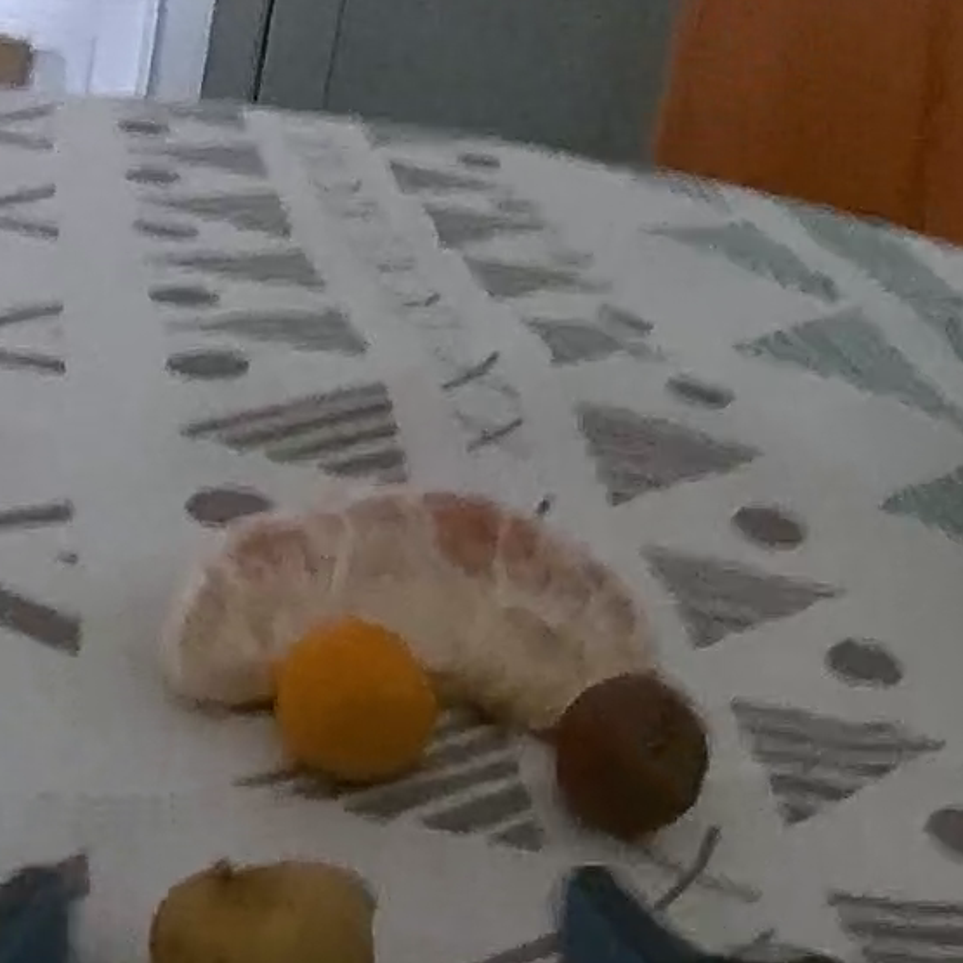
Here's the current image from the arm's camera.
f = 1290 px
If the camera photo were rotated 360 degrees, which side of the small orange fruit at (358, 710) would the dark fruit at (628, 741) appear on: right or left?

right

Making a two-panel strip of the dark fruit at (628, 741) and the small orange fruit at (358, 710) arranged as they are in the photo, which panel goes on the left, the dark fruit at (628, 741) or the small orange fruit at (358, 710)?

the small orange fruit

